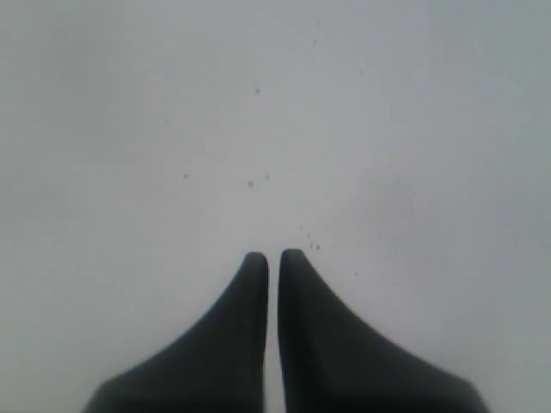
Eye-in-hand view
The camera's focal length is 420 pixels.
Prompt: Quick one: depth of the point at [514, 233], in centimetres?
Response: 63.1cm.

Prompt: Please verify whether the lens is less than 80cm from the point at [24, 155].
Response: yes

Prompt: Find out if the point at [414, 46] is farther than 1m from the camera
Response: no

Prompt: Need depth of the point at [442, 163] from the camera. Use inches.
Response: Around 23.8in.

